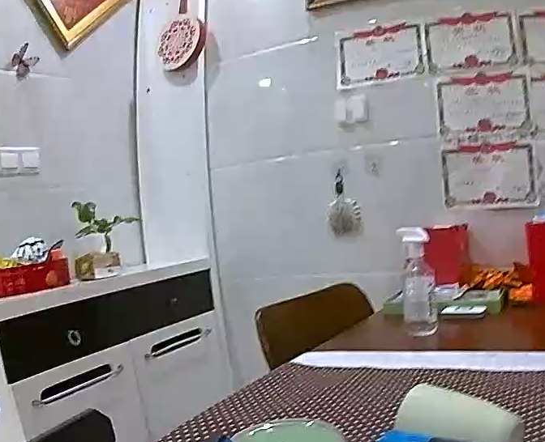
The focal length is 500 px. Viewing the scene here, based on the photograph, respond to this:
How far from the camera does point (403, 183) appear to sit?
1464 millimetres

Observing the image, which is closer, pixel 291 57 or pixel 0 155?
pixel 0 155

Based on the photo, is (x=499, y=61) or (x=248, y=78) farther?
(x=248, y=78)

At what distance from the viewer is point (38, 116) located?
5.280ft

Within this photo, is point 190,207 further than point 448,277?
Yes

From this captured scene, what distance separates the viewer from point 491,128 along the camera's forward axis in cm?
132.0

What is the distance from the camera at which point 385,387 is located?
667 mm

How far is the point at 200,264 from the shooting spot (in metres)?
1.78

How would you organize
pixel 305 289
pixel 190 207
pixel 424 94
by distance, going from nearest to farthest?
pixel 424 94
pixel 305 289
pixel 190 207

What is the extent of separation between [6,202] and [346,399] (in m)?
1.33

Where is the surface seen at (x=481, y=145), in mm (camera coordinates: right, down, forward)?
(581, -232, 1338)

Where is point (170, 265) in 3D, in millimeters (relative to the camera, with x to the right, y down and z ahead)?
(-342, 139, 1651)

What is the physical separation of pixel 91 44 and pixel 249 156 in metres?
0.82

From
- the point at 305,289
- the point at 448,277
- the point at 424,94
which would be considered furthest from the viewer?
the point at 305,289

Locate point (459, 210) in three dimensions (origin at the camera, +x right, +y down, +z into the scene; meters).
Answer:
(0.532, -0.040, 1.374)

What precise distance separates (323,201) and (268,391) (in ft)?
3.13

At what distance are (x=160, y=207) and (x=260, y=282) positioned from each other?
0.53 meters

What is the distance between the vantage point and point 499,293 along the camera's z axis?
1.15m

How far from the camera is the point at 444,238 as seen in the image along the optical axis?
50.18 inches

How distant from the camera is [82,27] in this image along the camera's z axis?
5.794ft

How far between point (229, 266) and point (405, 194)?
694mm

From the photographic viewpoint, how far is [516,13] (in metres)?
1.27

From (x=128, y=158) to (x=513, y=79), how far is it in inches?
56.74
